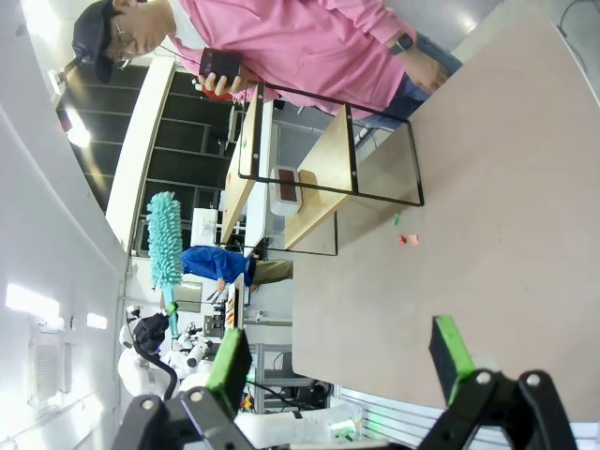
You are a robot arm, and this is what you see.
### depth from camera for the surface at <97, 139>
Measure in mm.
5304 millimetres.

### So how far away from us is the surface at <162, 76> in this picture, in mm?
5771 millimetres.

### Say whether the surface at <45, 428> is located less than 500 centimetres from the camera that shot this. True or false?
True.

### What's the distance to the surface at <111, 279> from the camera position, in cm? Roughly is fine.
435 centimetres.

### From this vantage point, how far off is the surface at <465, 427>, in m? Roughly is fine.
0.07 metres.

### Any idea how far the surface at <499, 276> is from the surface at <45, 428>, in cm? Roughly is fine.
323 centimetres.

